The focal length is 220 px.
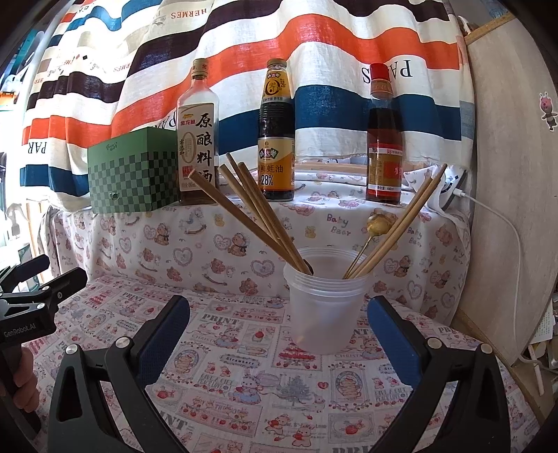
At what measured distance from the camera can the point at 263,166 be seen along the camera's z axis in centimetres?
31.5

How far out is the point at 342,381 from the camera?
0.17m

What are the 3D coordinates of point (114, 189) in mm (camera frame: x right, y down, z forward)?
(-282, -77, 281)

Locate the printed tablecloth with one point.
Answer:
[244,376]

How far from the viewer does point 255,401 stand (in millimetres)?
152

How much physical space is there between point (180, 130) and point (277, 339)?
0.33m

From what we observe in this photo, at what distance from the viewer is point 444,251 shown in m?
0.28

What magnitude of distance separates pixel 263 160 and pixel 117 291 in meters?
0.36

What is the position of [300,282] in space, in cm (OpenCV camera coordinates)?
(2.0, 4.4, 19.5)

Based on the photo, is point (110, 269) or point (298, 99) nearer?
point (298, 99)

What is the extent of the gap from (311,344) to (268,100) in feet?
1.11

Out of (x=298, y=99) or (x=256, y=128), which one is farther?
(x=256, y=128)

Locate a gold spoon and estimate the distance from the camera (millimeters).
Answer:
[378, 223], 206 millimeters

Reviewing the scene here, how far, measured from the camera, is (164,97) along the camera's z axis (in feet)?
1.10

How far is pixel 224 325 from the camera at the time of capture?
0.26 metres

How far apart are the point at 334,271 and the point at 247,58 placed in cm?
37.9

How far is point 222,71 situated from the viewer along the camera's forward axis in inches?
11.42

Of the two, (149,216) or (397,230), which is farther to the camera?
(149,216)

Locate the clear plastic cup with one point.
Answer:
(326, 307)

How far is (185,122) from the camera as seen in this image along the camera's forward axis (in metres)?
0.27
